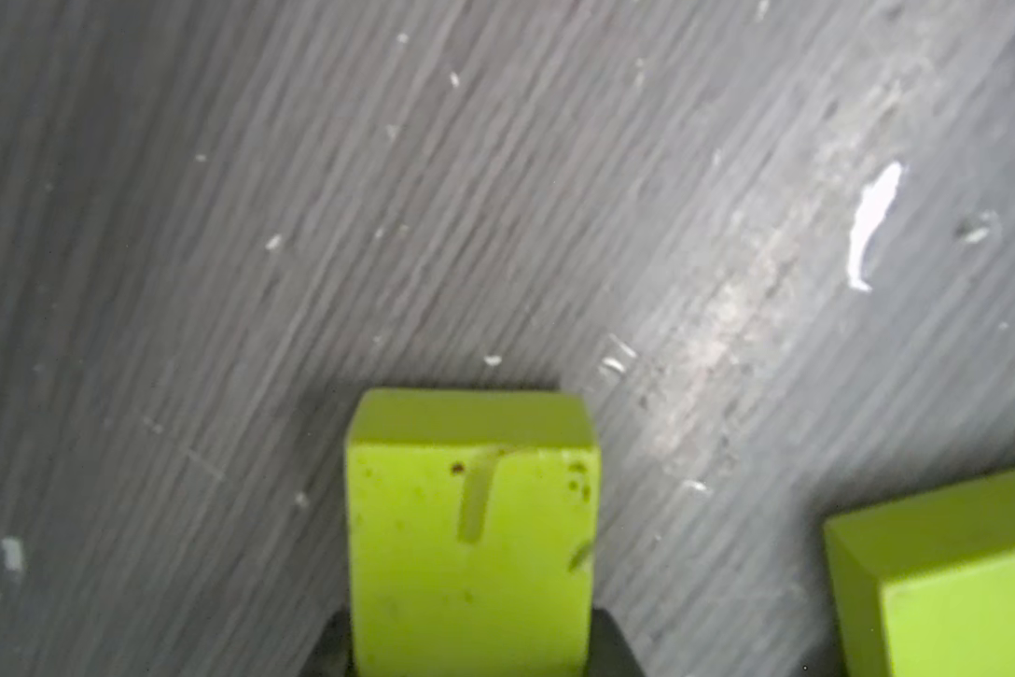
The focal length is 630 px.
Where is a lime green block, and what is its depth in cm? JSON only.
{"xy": [470, 468], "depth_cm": 7.2}
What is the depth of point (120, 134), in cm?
7.9
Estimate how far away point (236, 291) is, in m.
0.084
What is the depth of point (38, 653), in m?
0.099
